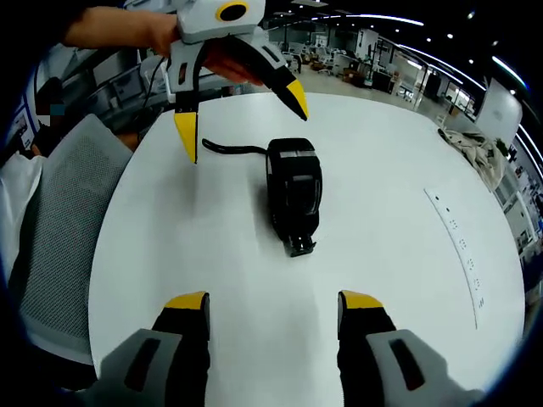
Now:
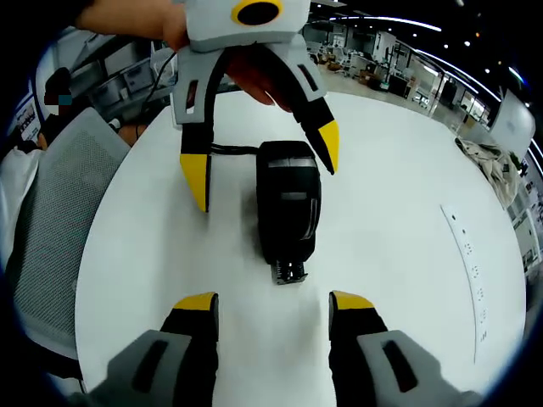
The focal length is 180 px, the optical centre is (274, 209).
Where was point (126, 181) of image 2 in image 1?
[134, 182]
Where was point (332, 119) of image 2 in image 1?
moved
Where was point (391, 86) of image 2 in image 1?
[375, 82]
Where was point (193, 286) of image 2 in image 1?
[215, 267]
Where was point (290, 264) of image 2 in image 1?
[300, 238]
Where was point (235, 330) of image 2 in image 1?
[258, 301]
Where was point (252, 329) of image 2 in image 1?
[273, 298]
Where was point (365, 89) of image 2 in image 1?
[349, 87]
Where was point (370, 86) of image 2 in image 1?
[354, 83]
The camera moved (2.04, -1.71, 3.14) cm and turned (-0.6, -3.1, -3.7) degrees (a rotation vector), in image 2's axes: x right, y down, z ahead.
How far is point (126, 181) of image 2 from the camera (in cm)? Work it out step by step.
Match in image 1: (134, 182)
Lens distortion: too large to triangulate
Depth by eye ≈ 22.5 cm
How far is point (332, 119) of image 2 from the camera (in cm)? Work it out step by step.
Match in image 1: it moved, so can't triangulate
Depth by eye ≈ 13.0 cm
